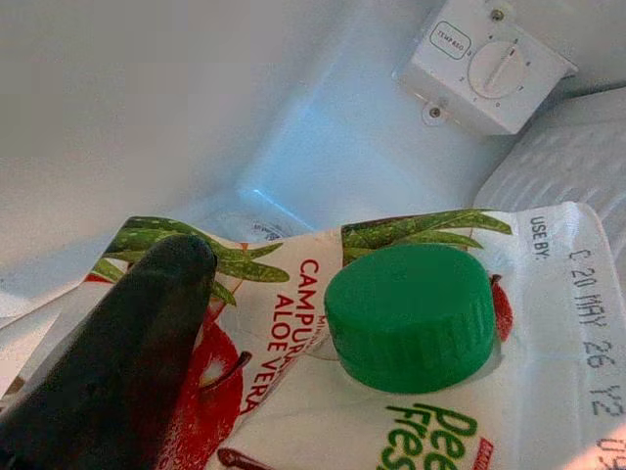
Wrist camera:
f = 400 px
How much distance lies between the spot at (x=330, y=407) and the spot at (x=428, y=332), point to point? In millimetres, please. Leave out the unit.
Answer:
21
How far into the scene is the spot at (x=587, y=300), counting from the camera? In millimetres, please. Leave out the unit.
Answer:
72
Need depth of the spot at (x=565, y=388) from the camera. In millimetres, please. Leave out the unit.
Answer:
64
